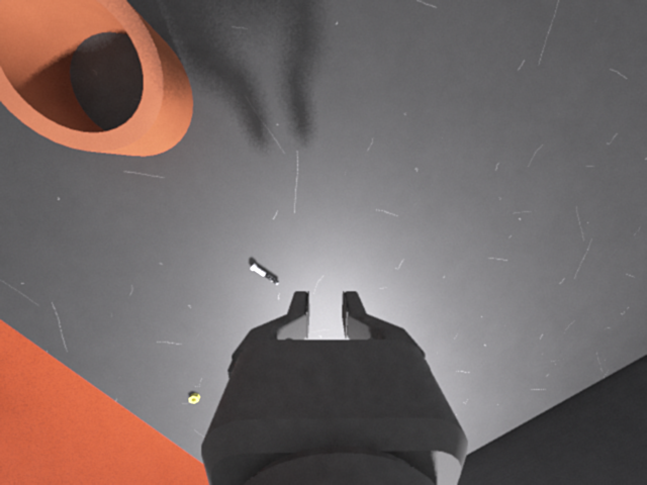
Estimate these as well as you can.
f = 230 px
gripper centering move for the nut: Left by 6 inches, then down by 7 inches
in-hand camera vertical offset from the gripper axis to the roll of tape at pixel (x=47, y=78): Up by 6 inches
claw alignment to the spot at pixel (x=548, y=317): Right by 13 inches, then down by 5 inches
nearest to gripper (the bolt | the spot at pixel (x=338, y=313)): The bolt
the roll of tape lateral position vs fingertips: Left by 8 inches
forward gap from the gripper tips along the gripper's axis to the nut: 3 inches
fingertip plane to the roll of tape: 2 inches
